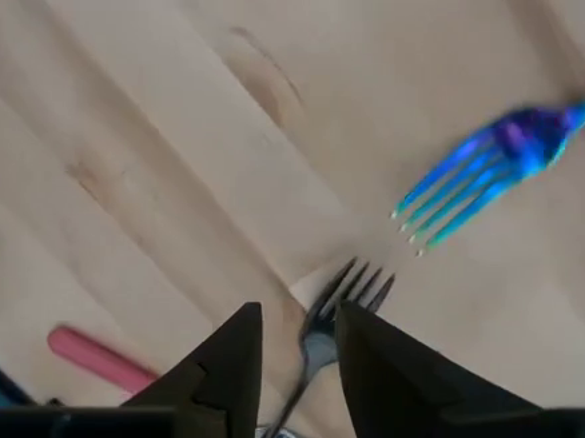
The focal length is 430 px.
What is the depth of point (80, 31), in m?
0.18
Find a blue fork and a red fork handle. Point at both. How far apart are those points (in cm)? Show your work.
Blue fork: pixel (506, 150), depth ≈ 15.4 cm
Red fork handle: pixel (99, 361), depth ≈ 24.5 cm
Difference across the image ≈ 20.6 cm
Depth difference = 24.5 - 15.4 = 9.1 cm
Distance = √(difference across the image² + depth difference²) = √(20.6² + 9.1²) = 22.5 cm
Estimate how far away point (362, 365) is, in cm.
8.4
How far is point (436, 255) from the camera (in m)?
0.18
